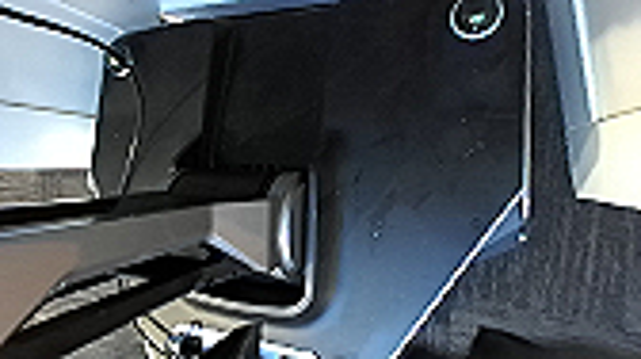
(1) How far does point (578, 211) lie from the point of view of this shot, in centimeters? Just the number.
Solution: 57.5
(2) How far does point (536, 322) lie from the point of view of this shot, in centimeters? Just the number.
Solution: 60.0
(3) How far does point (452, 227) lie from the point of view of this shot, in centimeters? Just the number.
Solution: 36.9
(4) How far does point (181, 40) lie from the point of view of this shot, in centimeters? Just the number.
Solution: 52.8
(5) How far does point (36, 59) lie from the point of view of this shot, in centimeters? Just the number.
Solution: 56.2
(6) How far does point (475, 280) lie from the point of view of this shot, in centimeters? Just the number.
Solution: 63.6
